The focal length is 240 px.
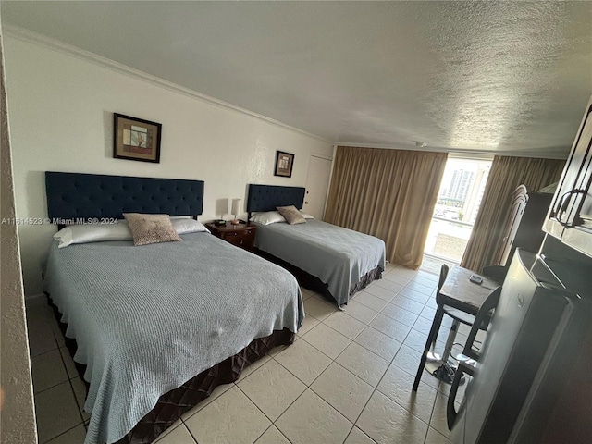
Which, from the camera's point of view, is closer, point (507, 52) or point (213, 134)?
point (507, 52)

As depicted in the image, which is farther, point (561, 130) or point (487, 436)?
point (561, 130)

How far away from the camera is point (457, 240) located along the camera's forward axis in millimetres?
6195

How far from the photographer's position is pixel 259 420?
156 cm

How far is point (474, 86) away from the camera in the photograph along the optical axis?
1715 millimetres

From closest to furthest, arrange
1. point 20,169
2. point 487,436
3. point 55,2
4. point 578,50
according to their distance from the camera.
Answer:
point 487,436 < point 578,50 < point 55,2 < point 20,169

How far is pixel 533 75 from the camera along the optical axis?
1451mm

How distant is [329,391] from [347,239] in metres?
2.09

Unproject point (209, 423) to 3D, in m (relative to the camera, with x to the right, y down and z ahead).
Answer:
(-0.54, 1.25, 1.51)

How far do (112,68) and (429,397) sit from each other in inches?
156

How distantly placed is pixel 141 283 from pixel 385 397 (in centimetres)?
196

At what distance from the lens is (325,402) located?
1.74 metres

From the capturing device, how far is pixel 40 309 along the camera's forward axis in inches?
88.2

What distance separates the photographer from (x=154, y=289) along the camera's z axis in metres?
1.58

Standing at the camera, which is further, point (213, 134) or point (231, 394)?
point (213, 134)

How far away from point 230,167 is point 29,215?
212 cm

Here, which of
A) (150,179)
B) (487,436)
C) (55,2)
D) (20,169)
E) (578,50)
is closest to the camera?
(487,436)

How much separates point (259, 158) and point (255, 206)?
2.56 feet

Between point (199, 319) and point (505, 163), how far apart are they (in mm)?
4767

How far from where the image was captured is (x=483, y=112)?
220cm

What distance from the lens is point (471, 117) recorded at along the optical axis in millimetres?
2363

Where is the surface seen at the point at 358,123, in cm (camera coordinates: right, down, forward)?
(83, -130, 322)

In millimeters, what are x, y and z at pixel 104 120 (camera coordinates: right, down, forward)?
(-1858, -985, 2365)
